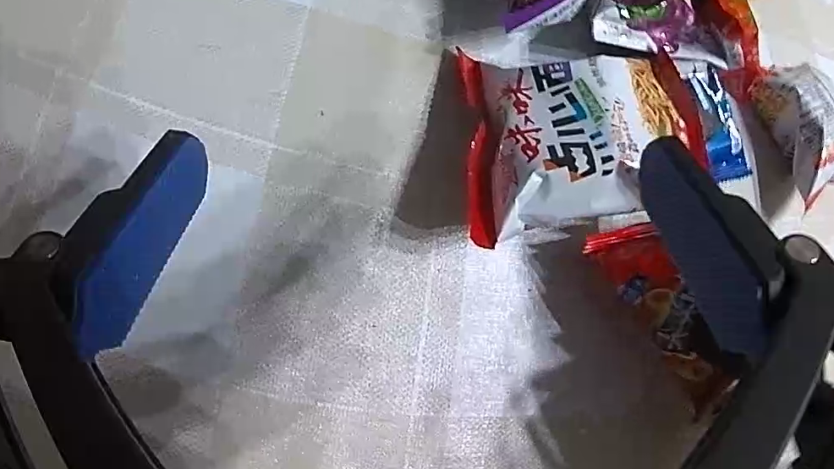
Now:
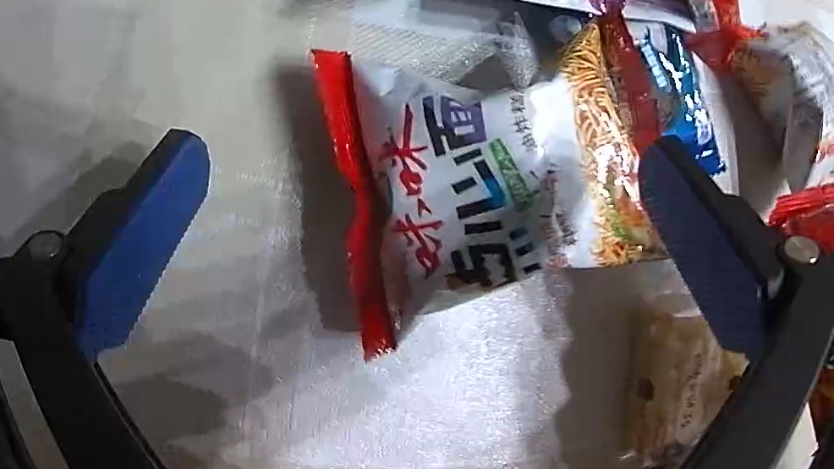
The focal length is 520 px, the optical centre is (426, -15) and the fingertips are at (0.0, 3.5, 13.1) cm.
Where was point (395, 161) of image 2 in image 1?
[518, 139]
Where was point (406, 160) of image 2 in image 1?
[526, 137]
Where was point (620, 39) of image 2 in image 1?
[670, 72]
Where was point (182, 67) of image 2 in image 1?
[352, 91]
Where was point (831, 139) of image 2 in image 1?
[830, 149]
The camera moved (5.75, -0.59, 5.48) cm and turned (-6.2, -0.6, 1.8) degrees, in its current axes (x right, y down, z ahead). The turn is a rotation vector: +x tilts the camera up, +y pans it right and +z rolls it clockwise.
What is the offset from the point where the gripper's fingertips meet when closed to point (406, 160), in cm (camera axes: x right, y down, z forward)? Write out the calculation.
Match in image 1: (526, 137)
Lens distortion: too large to triangulate
Depth ≈ 13.8 cm
Right of the camera ≈ -0.6 cm
Down from the camera ≈ 4.8 cm
From the fingertips = (right, down, depth) − fingertips = (-0.6, 4.8, 13.8) − (0.0, 3.5, 13.1) = (-0.6, 1.3, 0.7) cm
Would the fingertips close on that exact spot? maybe
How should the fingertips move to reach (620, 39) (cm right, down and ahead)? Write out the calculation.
Match in image 1: (670, 72)
Lens distortion: too large to triangulate
Depth ≈ 19.1 cm
Right of the camera ≈ 7.5 cm
Down from the camera ≈ 2.1 cm
From the fingertips = (right, down, depth) − fingertips = (7.5, 2.1, 19.1) − (0.0, 3.5, 13.1) = (7.5, -1.4, 6.0) cm
Would the fingertips close on that exact spot? no
